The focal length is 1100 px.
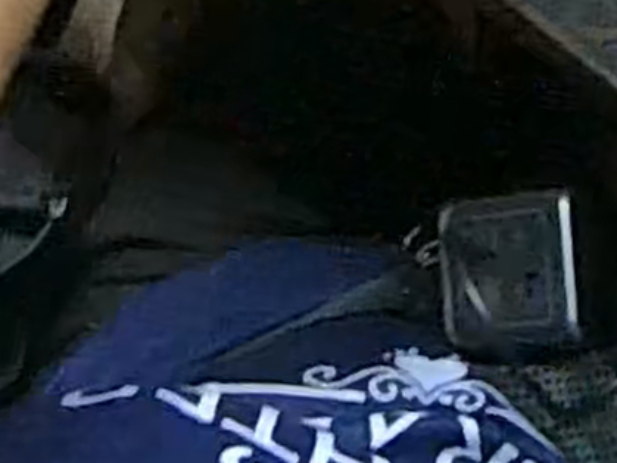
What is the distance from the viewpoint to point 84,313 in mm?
517

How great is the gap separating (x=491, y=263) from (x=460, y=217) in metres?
0.019

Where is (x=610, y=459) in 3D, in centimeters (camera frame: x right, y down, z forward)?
(10.0, 7.5, 35.9)

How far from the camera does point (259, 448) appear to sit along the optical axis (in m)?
0.282

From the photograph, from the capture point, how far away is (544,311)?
13.96 inches

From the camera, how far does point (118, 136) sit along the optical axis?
1.738ft

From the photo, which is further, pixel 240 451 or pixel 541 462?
pixel 541 462

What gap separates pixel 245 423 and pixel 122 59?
292 millimetres

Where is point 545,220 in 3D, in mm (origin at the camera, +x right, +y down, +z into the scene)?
(78, -4, 355)

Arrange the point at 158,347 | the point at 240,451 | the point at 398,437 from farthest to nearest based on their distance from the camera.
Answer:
the point at 158,347 > the point at 398,437 > the point at 240,451

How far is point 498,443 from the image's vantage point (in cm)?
34.8

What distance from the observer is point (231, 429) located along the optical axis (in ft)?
0.932

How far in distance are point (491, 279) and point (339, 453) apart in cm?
9.4

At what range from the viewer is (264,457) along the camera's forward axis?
28.0 cm

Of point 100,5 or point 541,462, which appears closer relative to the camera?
point 541,462

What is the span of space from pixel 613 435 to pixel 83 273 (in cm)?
26.2

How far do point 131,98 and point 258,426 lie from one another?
281 millimetres

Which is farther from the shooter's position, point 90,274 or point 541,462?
point 90,274

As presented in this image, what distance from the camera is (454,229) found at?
0.370 m

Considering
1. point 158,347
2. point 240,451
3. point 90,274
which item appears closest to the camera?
point 240,451

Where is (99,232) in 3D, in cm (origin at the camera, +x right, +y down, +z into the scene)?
(-9.7, 0.0, 52.0)

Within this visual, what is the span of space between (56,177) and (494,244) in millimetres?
226

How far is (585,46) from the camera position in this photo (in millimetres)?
323
